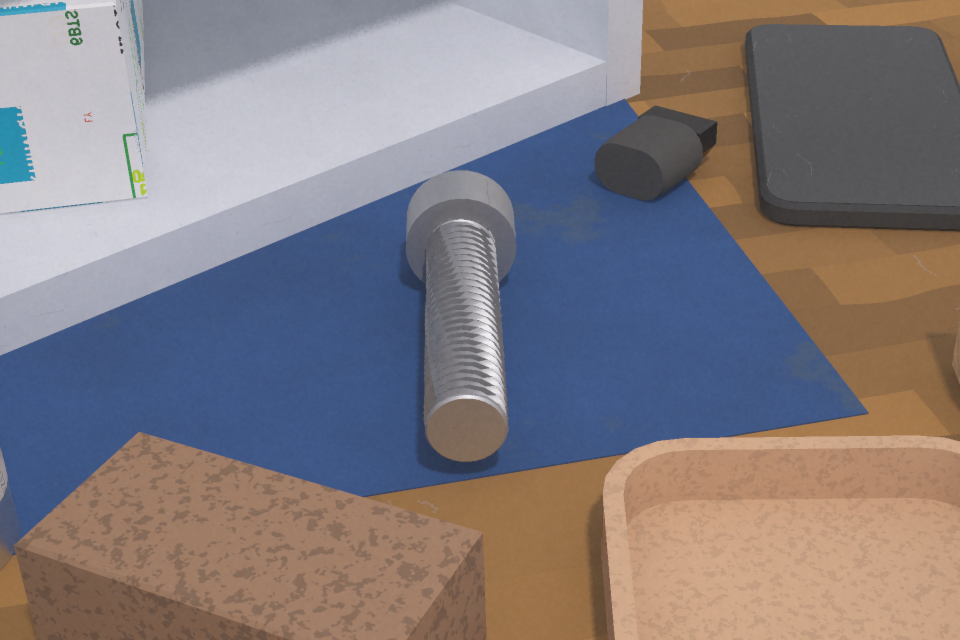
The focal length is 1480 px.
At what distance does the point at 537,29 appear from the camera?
541 mm

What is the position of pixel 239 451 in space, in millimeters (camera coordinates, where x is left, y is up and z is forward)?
(59, -32, 362)

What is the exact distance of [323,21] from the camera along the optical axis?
0.560 m

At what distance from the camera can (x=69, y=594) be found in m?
0.287

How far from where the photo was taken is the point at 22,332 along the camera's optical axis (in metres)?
0.403

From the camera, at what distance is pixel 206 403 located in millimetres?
379

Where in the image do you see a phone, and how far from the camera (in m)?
(855,126), 0.490 m

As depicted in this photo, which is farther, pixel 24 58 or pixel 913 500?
pixel 24 58

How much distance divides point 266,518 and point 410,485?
2.51 inches

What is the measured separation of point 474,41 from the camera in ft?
1.769

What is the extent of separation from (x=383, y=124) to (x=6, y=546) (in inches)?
8.03

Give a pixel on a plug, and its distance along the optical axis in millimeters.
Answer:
(654, 152), 457 millimeters

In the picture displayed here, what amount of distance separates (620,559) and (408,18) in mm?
313

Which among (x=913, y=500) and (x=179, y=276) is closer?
(x=913, y=500)

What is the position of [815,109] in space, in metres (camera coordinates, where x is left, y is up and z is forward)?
(-0.114, 0.072, 0.503)

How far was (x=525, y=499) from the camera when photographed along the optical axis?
0.344m

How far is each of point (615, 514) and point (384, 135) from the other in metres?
0.199

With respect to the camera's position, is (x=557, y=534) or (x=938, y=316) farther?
(x=938, y=316)

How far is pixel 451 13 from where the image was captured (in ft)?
1.850
